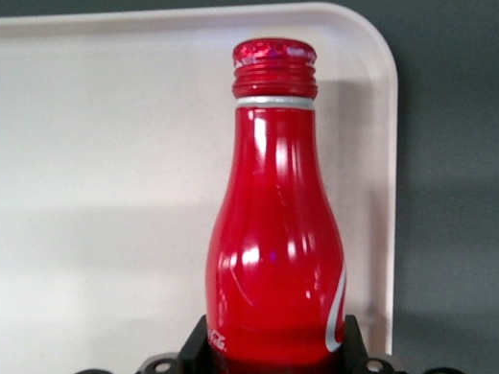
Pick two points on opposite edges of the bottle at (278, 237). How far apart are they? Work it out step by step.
Actual size ≈ 4.2 cm
Edge pixels: (212, 237), (339, 237)
Apparent size = 339 − 212 = 127 px
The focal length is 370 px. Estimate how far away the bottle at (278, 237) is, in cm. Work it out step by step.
Depth = focal length × actual size / apparent size = 370 × 4.2 / 127 = 12.2 cm
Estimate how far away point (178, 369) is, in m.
0.107
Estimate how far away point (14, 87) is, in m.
0.186
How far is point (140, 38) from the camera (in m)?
0.178
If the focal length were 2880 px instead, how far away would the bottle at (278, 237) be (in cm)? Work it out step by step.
Depth = focal length × actual size / apparent size = 2880 × 4.2 / 127 = 95.2 cm
